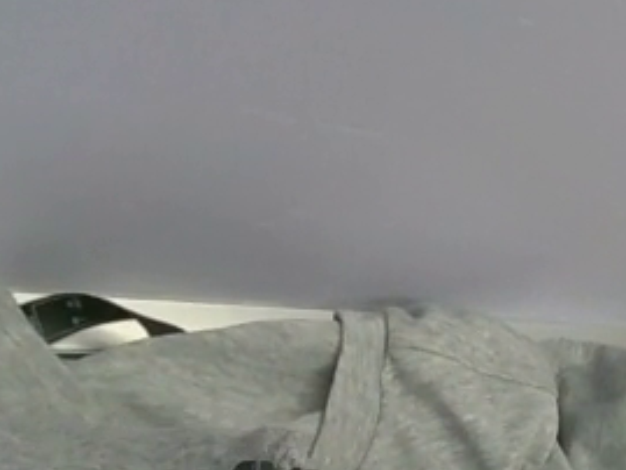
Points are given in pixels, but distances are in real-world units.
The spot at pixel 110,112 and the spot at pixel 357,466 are 14 cm apart.
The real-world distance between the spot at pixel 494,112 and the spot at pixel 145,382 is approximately 13 cm.
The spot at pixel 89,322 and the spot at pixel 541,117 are 15 cm apart.
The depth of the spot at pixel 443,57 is 23 cm.
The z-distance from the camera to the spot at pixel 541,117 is 26 cm.
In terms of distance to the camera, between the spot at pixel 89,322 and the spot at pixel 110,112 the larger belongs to the spot at pixel 89,322.
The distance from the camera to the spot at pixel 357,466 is 30 cm.
